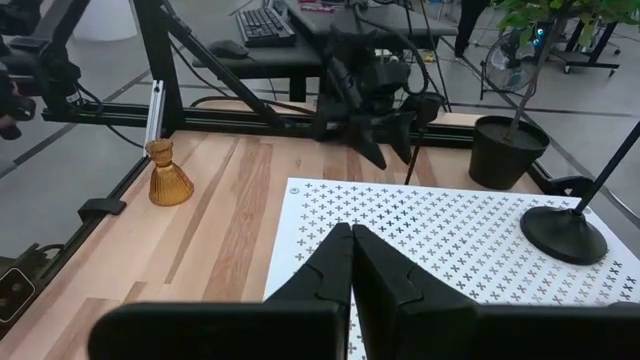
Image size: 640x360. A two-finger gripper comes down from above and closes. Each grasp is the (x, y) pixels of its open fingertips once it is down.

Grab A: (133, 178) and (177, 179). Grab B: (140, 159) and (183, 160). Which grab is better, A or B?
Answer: B

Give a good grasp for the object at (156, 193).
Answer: [[140, 166], [184, 160]]

